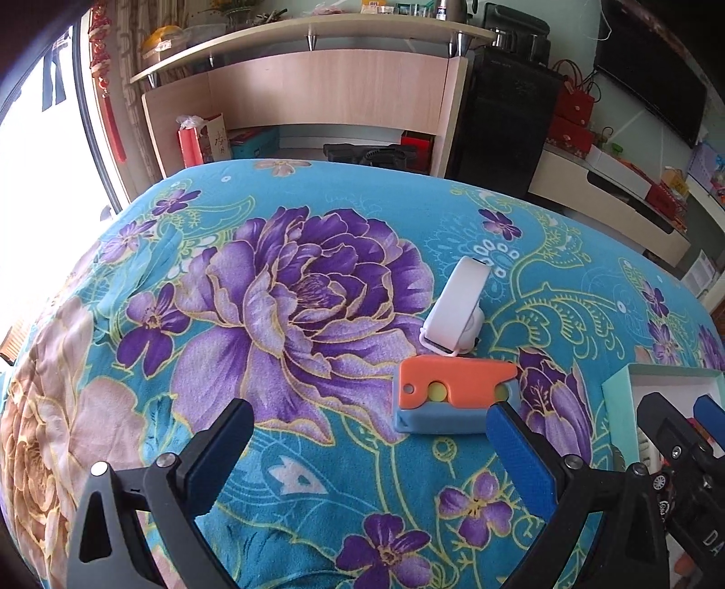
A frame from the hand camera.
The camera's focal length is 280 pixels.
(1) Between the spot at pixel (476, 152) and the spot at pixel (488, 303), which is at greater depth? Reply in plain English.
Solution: Comparing the spot at pixel (488, 303) and the spot at pixel (476, 152), the more distant object is the spot at pixel (476, 152).
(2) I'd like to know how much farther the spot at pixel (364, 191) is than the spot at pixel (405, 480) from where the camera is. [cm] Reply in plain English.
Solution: How much farther the spot at pixel (364, 191) is than the spot at pixel (405, 480) from the camera: 14.5 cm.
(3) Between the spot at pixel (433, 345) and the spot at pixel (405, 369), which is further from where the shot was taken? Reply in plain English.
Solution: Of the spot at pixel (405, 369) and the spot at pixel (433, 345), the more remote from the camera is the spot at pixel (433, 345).
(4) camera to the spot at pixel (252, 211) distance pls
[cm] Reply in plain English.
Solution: The camera sees the spot at pixel (252, 211) at a depth of 24.1 cm.
